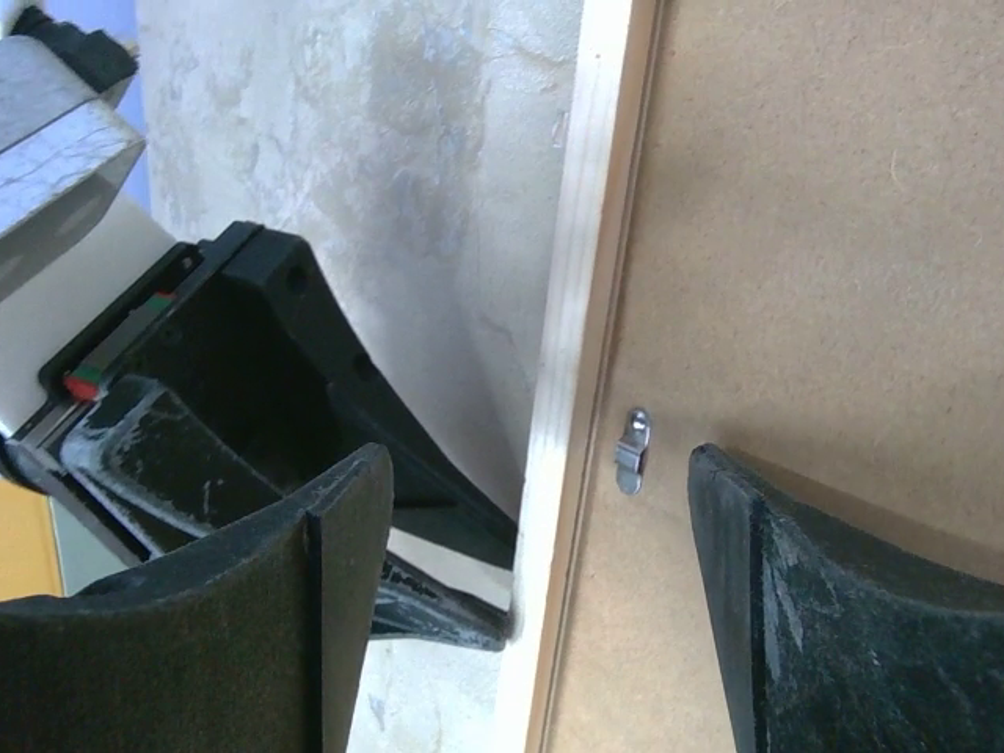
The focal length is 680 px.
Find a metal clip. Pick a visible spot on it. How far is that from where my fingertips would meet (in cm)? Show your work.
Where the fingertips would meet: pixel (540, 457), depth ≈ 15.0 cm
Metal clip: pixel (629, 455), depth ≈ 17.0 cm
Ahead = object depth − fingertip depth = 17.0 − 15.0 = 2.0 cm
Right of the fingertips ≈ 2.2 cm
Down from the fingertips ≈ 0.2 cm
Straight-line distance = √(ahead² + right² + down²) = √(2.0² + 2.2² + 0.2²) = 3.0 cm
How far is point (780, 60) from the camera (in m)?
0.14
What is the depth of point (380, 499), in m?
0.14
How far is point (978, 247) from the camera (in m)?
0.11
